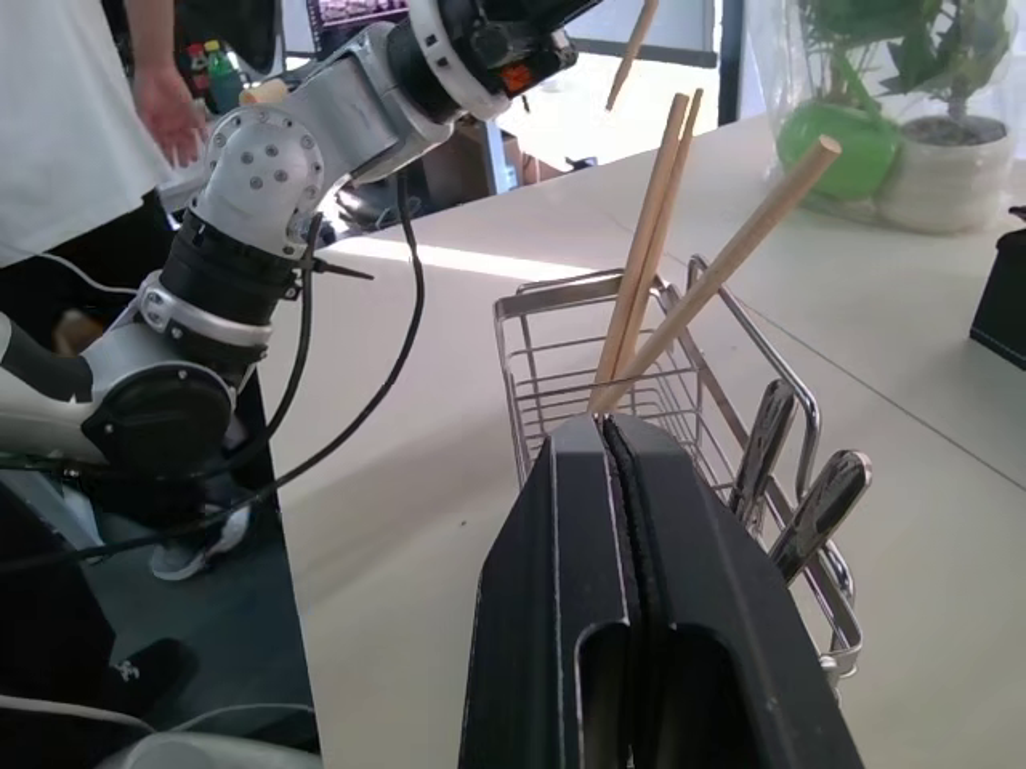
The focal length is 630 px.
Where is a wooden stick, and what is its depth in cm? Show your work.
Position in the image: (670, 136)
Edge pixels: (602, 382), (683, 95)
Span in the image = √((683 − 602)² + (382 − 95)²) = 298 px
Real span ≈ 13.6 cm
Distance from the camera = focal length × real span ÷ span in the image = 630 × 13.6 ÷ 298 = 28.8 cm
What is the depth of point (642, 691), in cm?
6.1
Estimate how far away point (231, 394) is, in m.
0.32
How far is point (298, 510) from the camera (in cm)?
42.3
